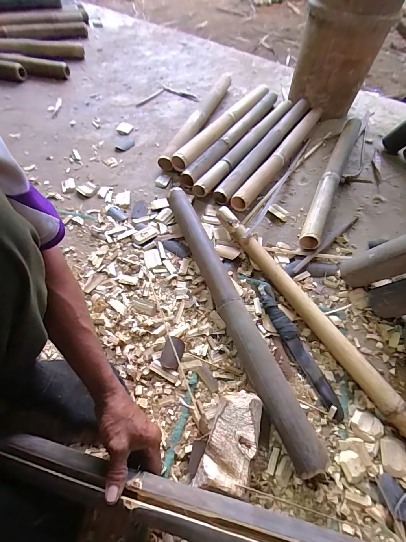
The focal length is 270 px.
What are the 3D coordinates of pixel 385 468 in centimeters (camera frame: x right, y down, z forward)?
(30.2, 32.5, 45.3)

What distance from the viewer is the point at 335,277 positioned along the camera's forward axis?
0.651 m

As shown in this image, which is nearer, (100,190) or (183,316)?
(183,316)

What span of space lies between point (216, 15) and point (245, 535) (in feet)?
8.790

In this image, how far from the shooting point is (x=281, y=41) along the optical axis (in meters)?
1.881

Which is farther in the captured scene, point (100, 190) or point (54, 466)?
point (100, 190)

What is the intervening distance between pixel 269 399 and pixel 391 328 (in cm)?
32.1

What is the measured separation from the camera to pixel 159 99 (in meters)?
1.095

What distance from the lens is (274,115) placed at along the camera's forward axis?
3.297 feet

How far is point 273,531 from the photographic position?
1.091ft

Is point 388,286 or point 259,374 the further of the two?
point 388,286

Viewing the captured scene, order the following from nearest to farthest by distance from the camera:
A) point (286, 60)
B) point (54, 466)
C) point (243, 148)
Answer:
1. point (54, 466)
2. point (243, 148)
3. point (286, 60)

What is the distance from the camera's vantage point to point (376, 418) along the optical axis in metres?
0.492

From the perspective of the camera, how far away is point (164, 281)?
63.5 cm

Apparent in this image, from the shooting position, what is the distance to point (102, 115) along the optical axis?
3.339ft

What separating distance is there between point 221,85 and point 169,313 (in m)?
0.918

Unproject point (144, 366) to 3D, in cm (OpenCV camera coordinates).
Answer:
(-11.3, 18.4, 52.9)

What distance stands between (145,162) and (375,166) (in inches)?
29.25

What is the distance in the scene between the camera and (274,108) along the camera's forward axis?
3.434ft

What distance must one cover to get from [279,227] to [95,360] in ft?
1.878

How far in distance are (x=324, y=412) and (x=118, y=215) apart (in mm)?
655

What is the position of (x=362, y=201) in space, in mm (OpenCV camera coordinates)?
(469, -202, 804)

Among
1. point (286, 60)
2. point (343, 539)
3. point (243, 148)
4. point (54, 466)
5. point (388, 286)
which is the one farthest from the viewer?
point (286, 60)
